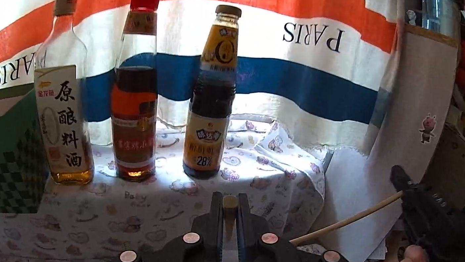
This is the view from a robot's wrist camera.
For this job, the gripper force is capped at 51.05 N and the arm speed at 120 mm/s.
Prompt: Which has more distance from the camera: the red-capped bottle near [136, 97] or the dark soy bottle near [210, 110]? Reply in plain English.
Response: It would be the dark soy bottle.

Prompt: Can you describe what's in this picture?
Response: Three labelled bottles of liquid stand on a patterned cloth in front of a striped curtain, with a dark gripper at the bottom of the view.

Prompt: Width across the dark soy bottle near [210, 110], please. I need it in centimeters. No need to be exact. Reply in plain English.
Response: Approximately 5 centimetres.

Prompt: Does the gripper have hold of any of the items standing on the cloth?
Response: No, none of them

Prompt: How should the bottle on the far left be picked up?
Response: Grip its body gently and keep it upright

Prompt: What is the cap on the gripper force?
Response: The gripper force is capped at 51.05 N.

